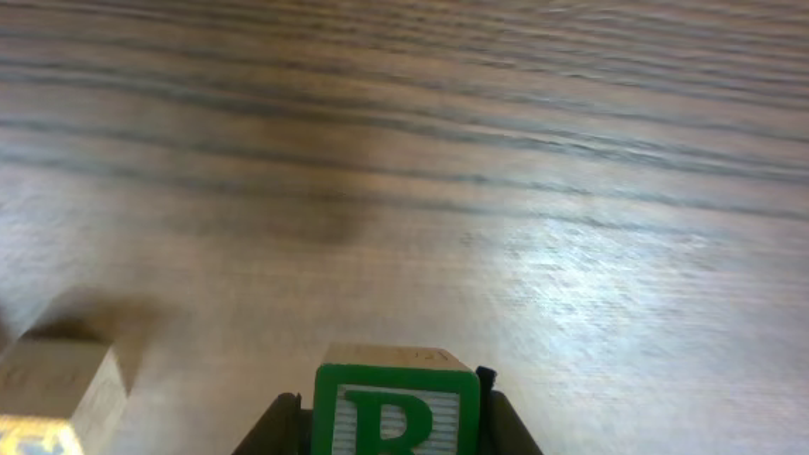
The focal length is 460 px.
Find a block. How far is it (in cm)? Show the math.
Location: (394, 417)
Edge pixels: (313, 425), (477, 433)
Span in the image = sqrt((477 - 313)**2 + (433 - 425)**2) = 164 px
True span ~ 2.8 cm
Depth = focal length * true span / span in the image = 460 * 2.8 / 164 = 7.9 cm
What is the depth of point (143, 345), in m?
0.146
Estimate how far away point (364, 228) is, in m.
0.122
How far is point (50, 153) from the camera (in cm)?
10.8
